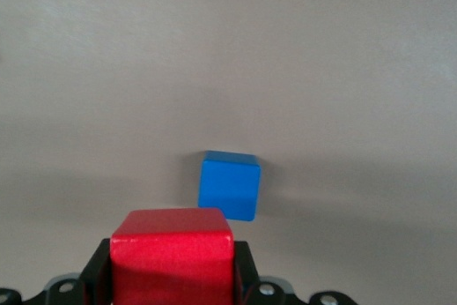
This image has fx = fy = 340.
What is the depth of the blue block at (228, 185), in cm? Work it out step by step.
True size ≈ 4.9 cm
Edge pixels: (200, 182), (258, 189)
Size in the image = √((258 − 200)² + (189 − 182)²) = 58 px
Depth = focal length × true size ÷ size in the image = 340 × 4.9 ÷ 58 = 28.7 cm
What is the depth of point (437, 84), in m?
0.30
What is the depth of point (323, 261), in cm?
33.6
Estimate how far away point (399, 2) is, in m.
0.30
